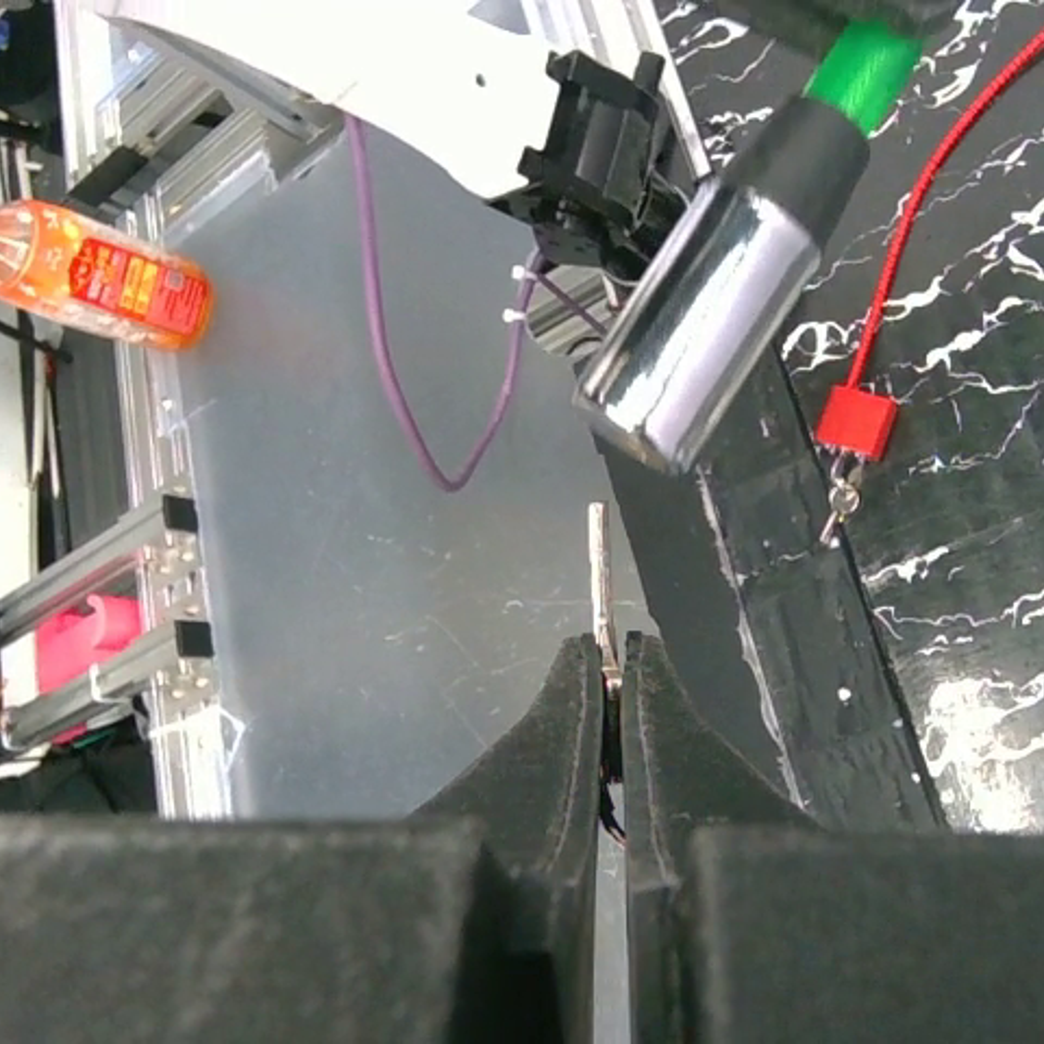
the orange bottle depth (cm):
69.4
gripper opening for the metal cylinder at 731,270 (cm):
2.0
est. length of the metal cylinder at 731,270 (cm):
4.1
